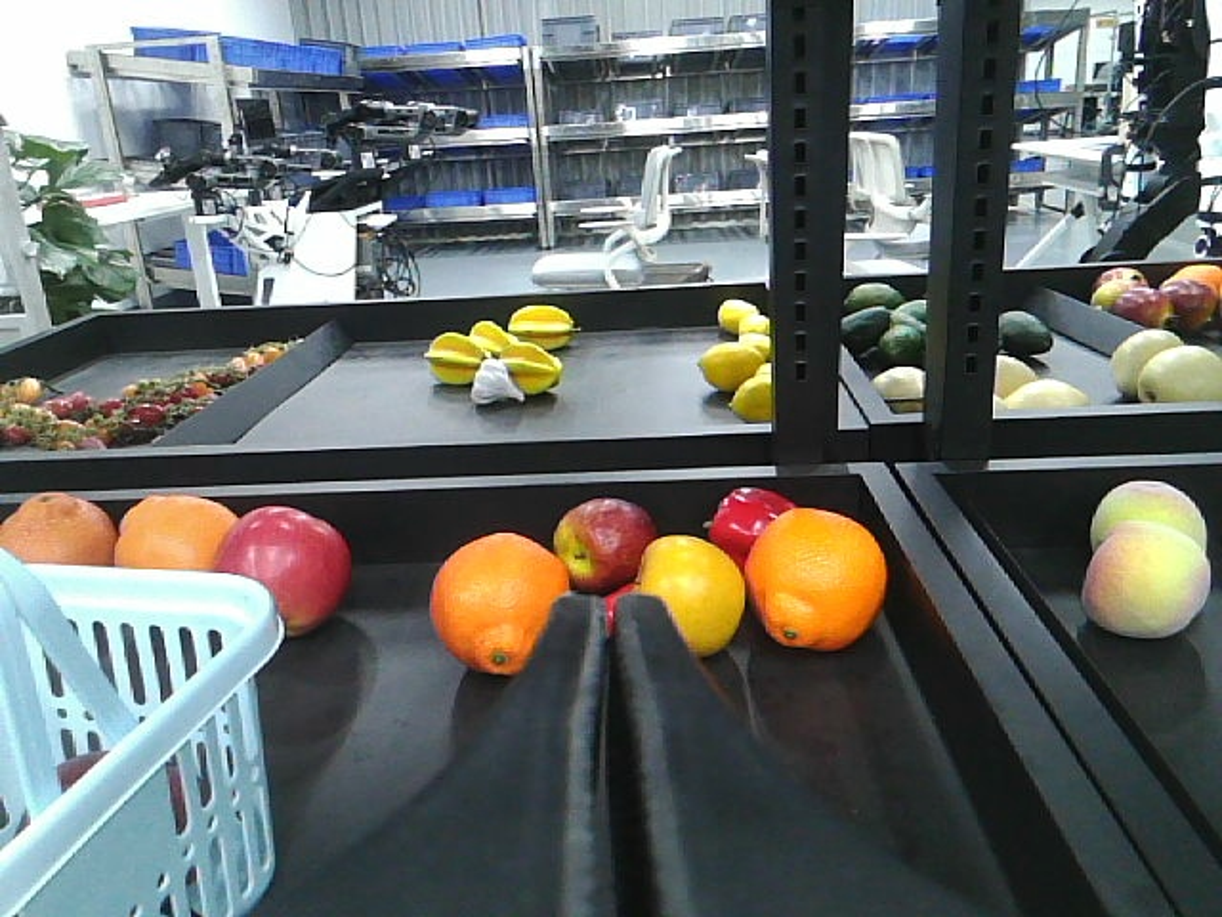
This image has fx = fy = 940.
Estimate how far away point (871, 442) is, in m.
0.862
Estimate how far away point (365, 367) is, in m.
1.433
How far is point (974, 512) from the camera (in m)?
0.738
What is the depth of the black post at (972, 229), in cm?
72.8
